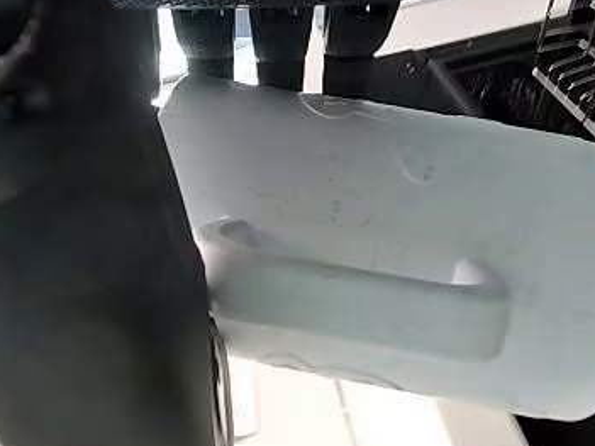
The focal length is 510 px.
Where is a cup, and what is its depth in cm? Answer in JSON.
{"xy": [421, 250], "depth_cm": 8.9}
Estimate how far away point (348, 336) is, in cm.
8.7
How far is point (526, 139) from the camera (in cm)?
9.9
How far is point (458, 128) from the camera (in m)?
0.103
